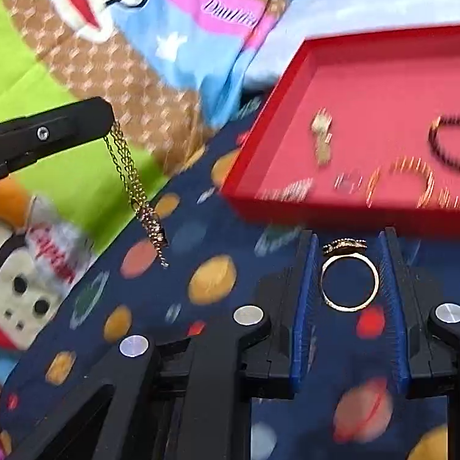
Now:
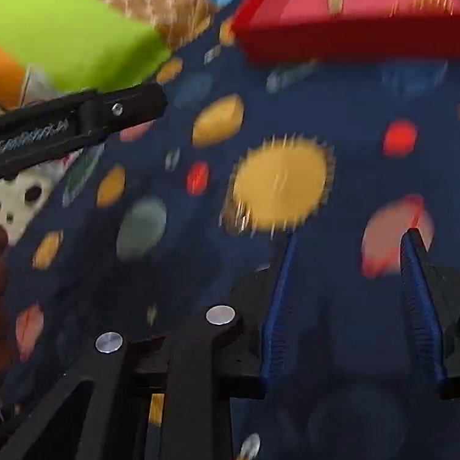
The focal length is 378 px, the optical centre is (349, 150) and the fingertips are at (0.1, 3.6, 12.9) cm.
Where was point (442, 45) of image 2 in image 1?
[416, 227]
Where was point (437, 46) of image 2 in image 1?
[411, 228]
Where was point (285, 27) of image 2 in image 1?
[269, 202]
